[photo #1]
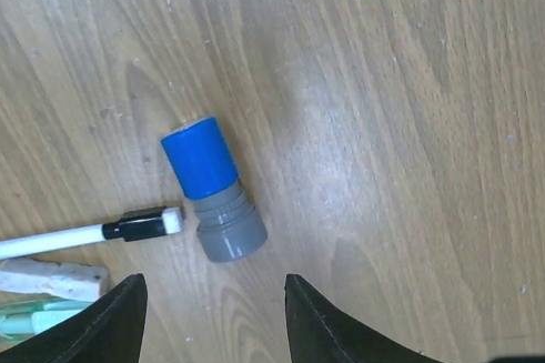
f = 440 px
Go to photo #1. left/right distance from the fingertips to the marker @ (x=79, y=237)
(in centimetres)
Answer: left by 7.2
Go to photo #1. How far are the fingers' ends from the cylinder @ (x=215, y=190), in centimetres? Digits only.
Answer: 5.9
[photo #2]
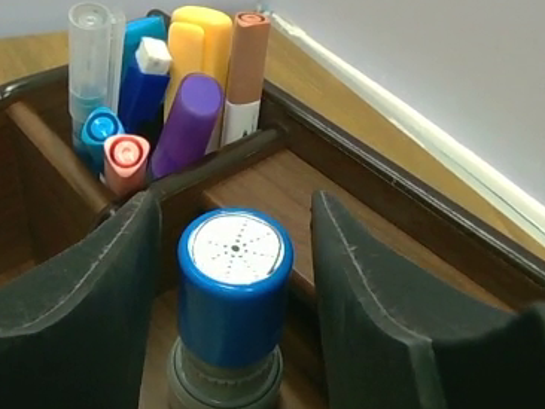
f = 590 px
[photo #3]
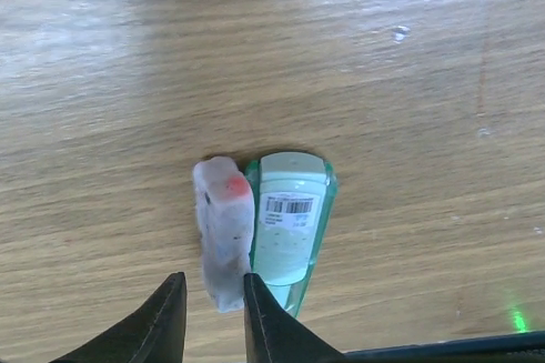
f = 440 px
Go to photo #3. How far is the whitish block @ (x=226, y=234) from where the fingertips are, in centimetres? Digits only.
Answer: 3.0
